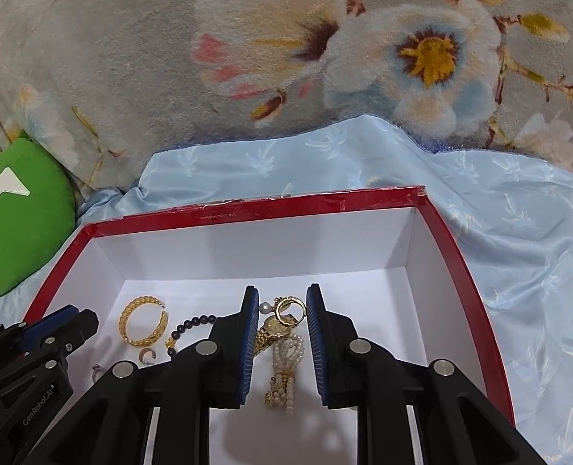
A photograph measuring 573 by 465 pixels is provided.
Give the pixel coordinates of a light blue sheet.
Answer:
[550, 262]

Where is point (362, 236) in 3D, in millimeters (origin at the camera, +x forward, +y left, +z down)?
(222, -62, 3)

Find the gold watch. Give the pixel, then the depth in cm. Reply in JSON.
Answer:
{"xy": [271, 331], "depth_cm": 21.3}

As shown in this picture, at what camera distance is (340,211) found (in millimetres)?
207

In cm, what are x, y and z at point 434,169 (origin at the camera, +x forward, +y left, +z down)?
(25.8, -15.7, -6.6)

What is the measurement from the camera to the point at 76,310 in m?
0.15

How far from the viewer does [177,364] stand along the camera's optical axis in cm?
6.9

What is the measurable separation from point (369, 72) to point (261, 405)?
32.7 centimetres

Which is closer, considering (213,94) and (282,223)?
(282,223)

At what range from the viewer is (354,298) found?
0.23m

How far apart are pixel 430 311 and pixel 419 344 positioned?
0.03m

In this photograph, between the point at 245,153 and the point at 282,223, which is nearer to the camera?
the point at 282,223

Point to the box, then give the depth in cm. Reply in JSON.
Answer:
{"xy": [259, 211], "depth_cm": 21.3}

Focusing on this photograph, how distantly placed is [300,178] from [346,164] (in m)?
0.05

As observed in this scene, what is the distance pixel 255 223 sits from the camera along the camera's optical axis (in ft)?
0.72

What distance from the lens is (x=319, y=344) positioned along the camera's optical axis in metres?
0.08

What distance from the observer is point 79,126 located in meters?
0.33

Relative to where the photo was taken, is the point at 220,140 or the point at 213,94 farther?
the point at 220,140

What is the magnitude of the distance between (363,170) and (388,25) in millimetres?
159

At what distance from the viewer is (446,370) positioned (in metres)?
0.06

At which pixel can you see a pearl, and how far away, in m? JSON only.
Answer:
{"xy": [266, 308], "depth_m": 0.237}
